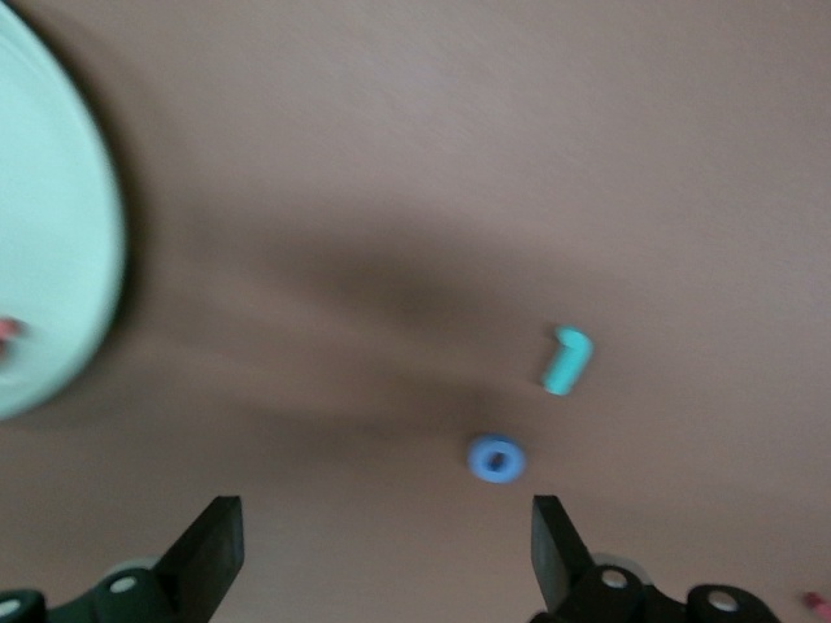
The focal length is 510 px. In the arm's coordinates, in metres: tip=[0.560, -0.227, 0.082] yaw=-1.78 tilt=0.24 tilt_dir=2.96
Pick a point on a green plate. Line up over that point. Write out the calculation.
Green plate: pixel (61, 219)
Going straight down, the gripper lands at: (396, 385)
Gap right in the image ≈ -0.141 m
Gap up in the image ≈ 0.085 m
Image right, in the arm's axes = (cos(yaw), sin(yaw)) = (cos(-1.78), sin(-1.78)) = (-0.208, -0.978)
Image up, in the arm's axes = (-sin(yaw), cos(yaw)) = (0.978, -0.208)
Move = gap right × image right + gap up × image up = -0.141 × (-0.208, -0.978) + 0.085 × (0.978, -0.208) = (0.112, 0.120) m
New position = tip + move = (0.560, -0.227) + (0.112, 0.120) = (0.672, -0.107) m
Length of the move = √(0.112² + 0.120²) = 0.164 m
Already lined up (within 0.02 m)? 0.164 ≥ 0.02, so no
